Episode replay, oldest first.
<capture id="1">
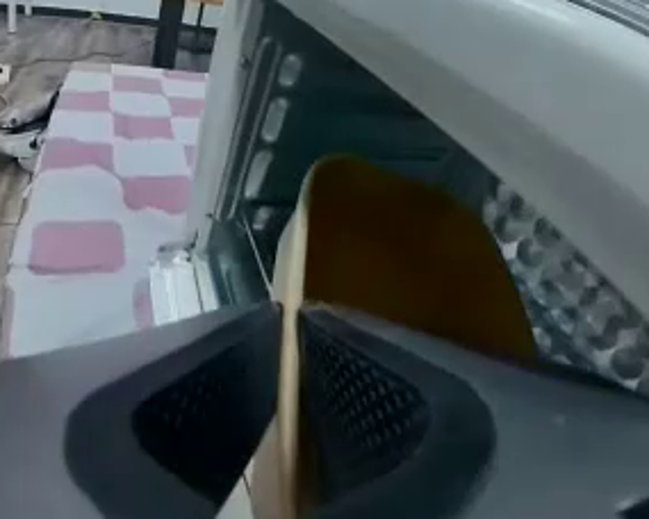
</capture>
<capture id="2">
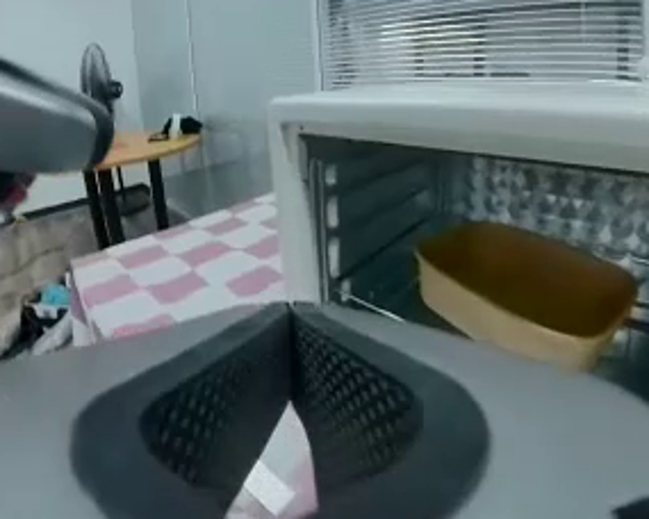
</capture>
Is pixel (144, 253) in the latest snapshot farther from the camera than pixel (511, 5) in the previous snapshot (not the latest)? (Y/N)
Y.
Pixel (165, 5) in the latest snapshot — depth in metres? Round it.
Approx. 1.80 meters.
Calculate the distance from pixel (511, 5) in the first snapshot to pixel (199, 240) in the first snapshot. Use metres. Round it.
Approx. 0.26 meters.
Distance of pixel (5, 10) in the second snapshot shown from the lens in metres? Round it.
Approx. 1.55 meters.
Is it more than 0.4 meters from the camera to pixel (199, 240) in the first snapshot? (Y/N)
N.
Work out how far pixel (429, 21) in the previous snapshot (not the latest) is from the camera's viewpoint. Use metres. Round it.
Approx. 0.06 meters.
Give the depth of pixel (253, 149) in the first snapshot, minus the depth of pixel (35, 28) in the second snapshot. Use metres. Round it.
-1.57 meters.
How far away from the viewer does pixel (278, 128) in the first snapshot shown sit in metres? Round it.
Approx. 0.21 meters.
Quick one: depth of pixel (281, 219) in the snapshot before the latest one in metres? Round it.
Approx. 0.28 meters.
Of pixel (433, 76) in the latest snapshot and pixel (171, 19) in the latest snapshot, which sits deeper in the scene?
Pixel (171, 19) in the latest snapshot.
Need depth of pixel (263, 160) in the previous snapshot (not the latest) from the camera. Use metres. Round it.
Approx. 0.22 meters.
